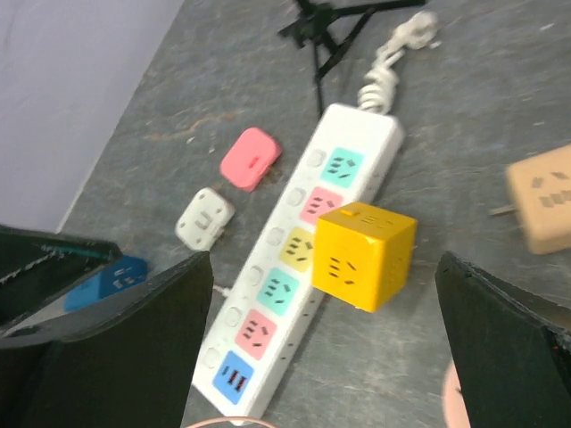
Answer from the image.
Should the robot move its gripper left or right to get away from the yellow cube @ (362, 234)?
left
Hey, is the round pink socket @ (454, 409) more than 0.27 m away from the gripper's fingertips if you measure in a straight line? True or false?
false
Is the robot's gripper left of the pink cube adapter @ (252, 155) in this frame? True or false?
false
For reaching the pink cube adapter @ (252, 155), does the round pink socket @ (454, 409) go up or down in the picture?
up
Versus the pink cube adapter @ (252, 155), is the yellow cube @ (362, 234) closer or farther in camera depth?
closer
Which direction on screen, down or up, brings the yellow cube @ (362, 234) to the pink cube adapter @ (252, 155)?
up
